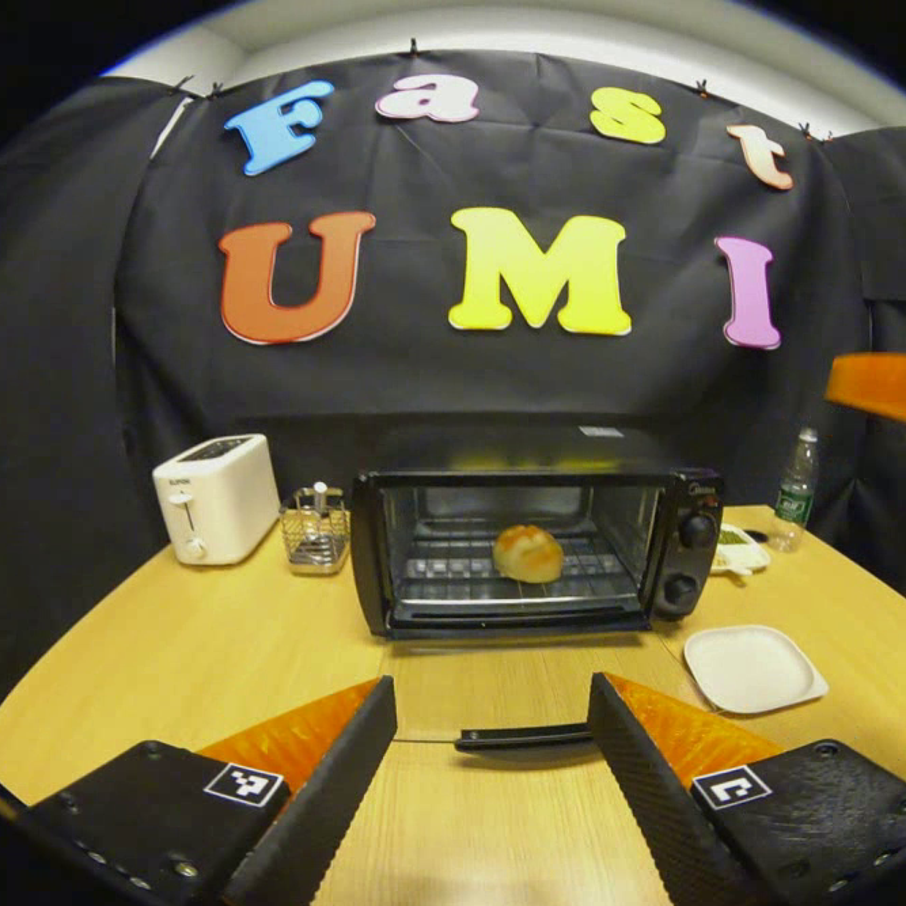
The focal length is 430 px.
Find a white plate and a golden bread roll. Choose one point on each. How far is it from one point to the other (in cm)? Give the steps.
White plate: pixel (751, 667), depth ≈ 33.1 cm
Golden bread roll: pixel (527, 552), depth ≈ 40.1 cm
Difference in the image plane ≈ 24.6 cm
Depth difference = 40.1 − 33.1 = 7.0 cm
Distance = √(difference in the image plane² + depth difference²) = √(24.6² + 7.0²) = 25.6 cm
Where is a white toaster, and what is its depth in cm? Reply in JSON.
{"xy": [213, 480], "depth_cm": 44.5}
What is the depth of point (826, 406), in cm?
74.2
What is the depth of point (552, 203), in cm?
62.8
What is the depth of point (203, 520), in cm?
45.4
